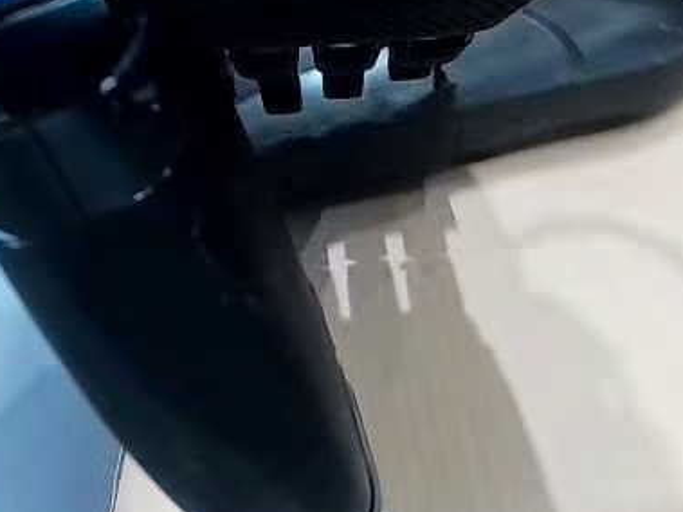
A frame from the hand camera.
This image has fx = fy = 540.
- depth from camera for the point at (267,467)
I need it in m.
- ~0.076 m
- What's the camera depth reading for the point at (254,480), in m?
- ~0.077 m
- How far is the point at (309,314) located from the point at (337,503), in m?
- ~0.031 m
